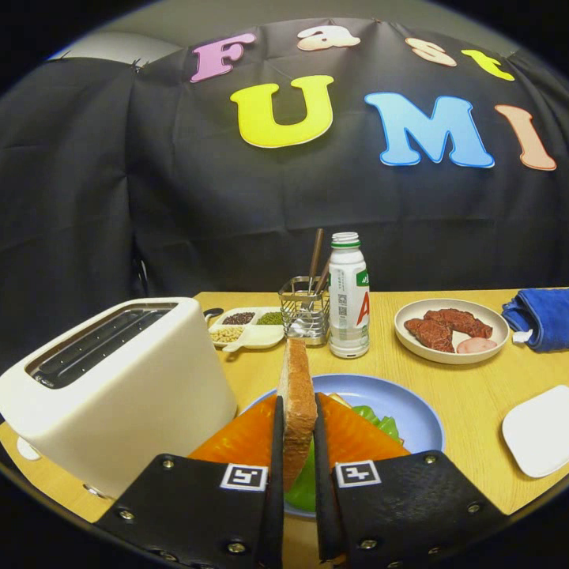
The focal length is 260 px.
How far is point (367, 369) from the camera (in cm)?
33.3
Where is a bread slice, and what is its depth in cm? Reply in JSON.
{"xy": [294, 390], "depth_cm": 12.4}
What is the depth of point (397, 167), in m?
0.558
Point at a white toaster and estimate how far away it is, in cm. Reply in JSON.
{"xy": [115, 397], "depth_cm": 10.7}
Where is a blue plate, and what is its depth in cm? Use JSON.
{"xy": [364, 390], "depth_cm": 26.3}
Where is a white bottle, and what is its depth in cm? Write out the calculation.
Position in the image: (347, 267)
Opposite edges: (329, 295), (368, 295)
Size in pixels = 368 - 329 = 39 px
True size ≈ 5.3 cm
Distance = focal length * true size / size in pixels = 260 * 5.3 / 39 = 35.3 cm
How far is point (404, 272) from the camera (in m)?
0.642
